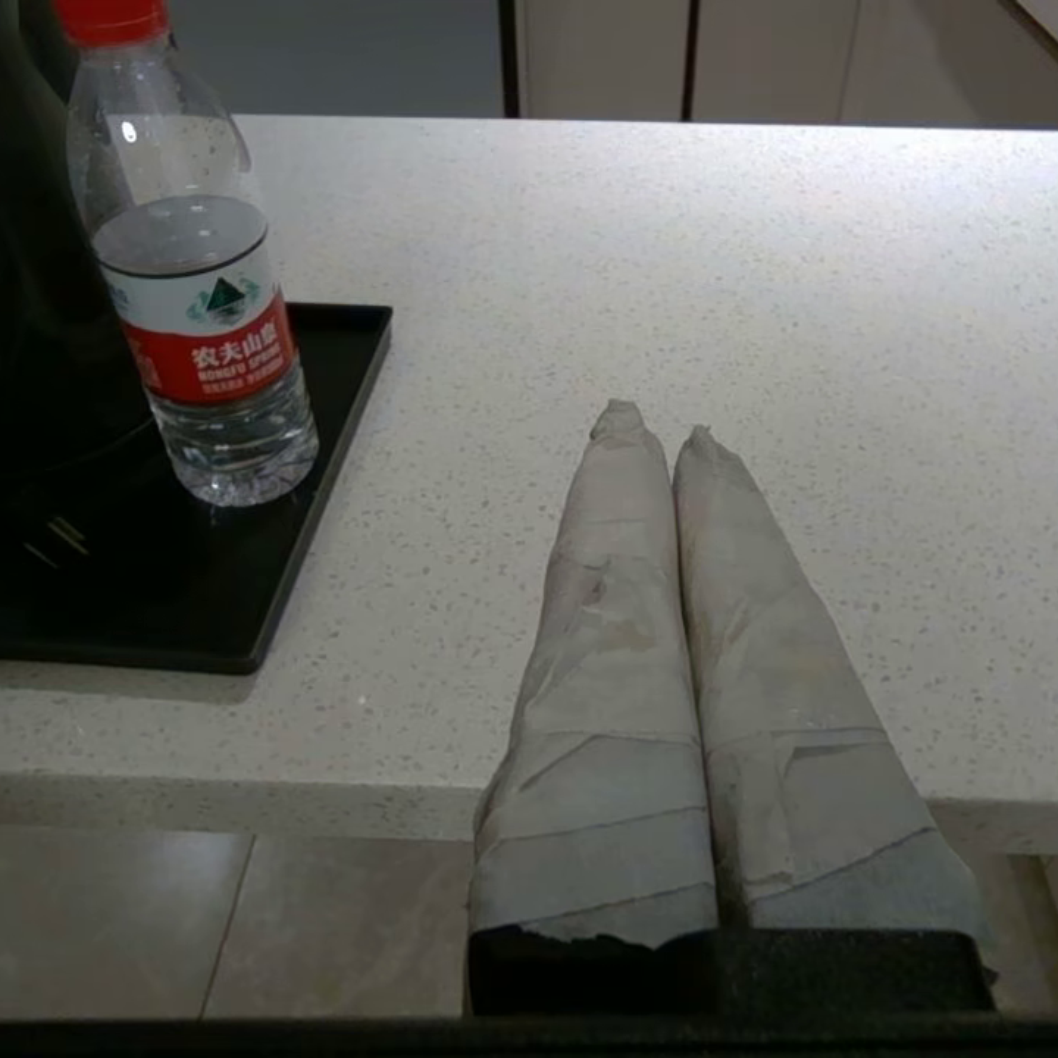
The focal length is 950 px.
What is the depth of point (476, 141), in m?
0.71
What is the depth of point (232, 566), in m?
0.40
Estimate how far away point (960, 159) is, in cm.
69.2
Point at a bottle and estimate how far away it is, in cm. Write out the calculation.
Position in the image: (175, 222)
Edges: (101, 266), (266, 223)
Size in the image = sqrt((266 - 101)^2 + (266 - 223)^2) = 171 px
Physical size: about 6.2 cm
Depth = focal length * physical size / size in the image = 950 * 6.2 / 171 = 34.4 cm
